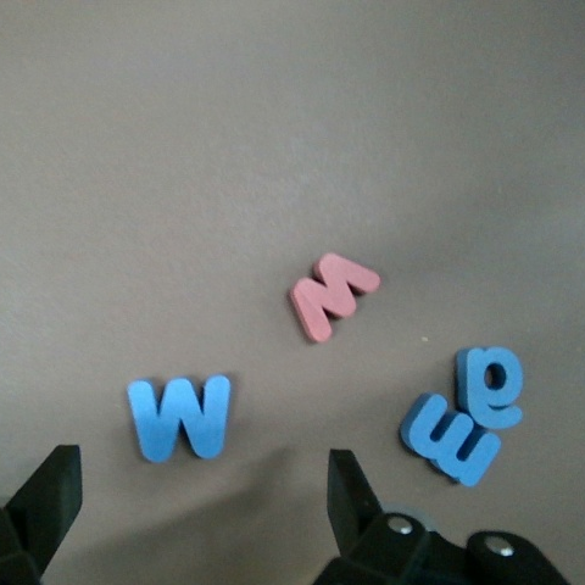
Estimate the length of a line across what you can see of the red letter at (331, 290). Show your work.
Physical span ~ 3.3 cm
Edge pixels: (300, 323), (357, 263)
Span in pixels = sqrt((357 - 300)**2 + (323 - 263)**2) = 83 px
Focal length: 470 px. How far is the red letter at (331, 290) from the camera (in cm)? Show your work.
Distance from the camera = focal length * physical span / span in pixels = 470 * 3.3 / 83 = 18.7 cm
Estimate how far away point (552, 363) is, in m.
0.199
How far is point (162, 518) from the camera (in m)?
0.185
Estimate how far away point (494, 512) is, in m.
0.196
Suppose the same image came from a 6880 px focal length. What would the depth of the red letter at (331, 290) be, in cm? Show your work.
Distance from the camera = focal length * physical span / span in pixels = 6880 * 3.3 / 83 = 273.5 cm
